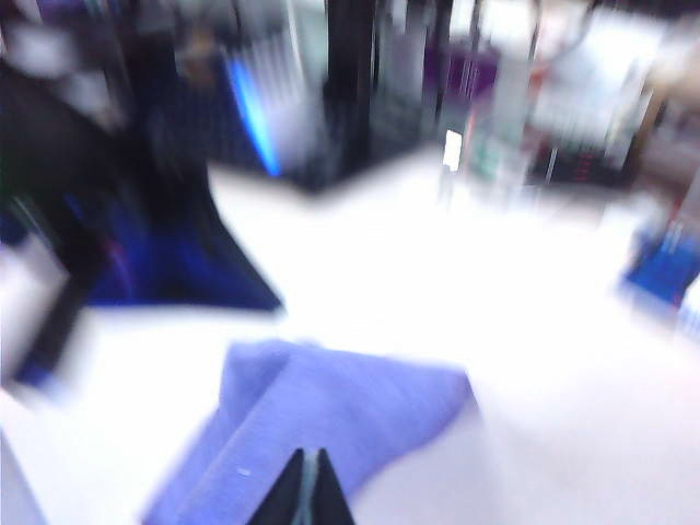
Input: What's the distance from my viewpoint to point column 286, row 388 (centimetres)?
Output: 33.8
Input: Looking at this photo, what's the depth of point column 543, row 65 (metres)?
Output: 0.642
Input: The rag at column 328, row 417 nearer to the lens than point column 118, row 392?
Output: Yes.
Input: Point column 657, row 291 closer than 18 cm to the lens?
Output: No.
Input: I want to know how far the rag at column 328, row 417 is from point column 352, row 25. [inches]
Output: 18.4
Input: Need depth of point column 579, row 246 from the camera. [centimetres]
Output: 53.4
